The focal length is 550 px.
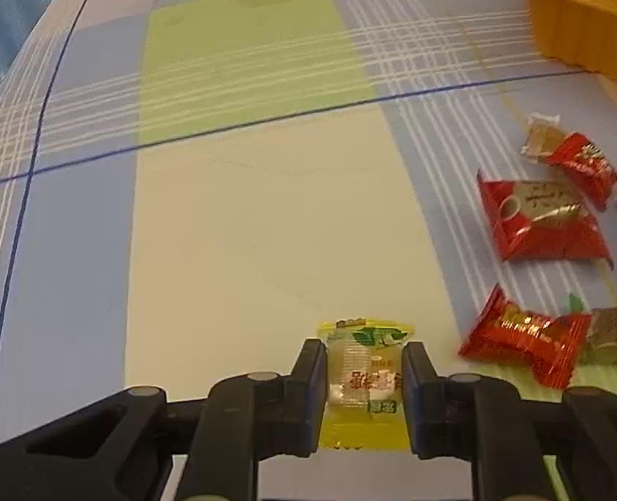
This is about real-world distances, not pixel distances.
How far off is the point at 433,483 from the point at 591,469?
13.2cm

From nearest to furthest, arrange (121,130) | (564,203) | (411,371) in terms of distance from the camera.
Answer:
1. (411,371)
2. (564,203)
3. (121,130)

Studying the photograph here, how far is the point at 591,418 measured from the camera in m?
0.08

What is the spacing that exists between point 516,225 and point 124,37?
0.34 m

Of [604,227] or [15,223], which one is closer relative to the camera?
[604,227]

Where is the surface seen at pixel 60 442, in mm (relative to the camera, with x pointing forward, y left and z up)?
(80, 41, -32)

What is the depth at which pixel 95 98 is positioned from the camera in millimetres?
359

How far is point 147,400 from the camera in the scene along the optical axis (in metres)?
0.09

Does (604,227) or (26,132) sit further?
(26,132)

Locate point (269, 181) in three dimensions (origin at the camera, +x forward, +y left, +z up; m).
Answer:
(0.291, 0.021, 0.037)

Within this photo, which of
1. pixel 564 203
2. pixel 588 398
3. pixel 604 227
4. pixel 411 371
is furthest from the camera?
pixel 604 227

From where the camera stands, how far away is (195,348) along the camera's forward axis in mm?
238

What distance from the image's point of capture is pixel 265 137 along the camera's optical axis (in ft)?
1.02

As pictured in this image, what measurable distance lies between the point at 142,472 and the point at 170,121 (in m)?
0.28

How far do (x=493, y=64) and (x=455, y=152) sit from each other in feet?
0.29

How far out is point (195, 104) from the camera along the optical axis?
0.34 meters

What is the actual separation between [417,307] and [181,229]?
0.13 m

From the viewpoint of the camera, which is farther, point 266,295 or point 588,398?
point 266,295

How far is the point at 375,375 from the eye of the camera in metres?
0.14

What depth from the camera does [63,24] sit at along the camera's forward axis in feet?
1.44

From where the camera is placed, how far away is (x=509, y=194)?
0.23m

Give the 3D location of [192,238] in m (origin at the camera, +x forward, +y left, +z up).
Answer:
(0.275, 0.059, 0.006)

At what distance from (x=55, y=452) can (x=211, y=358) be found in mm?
157
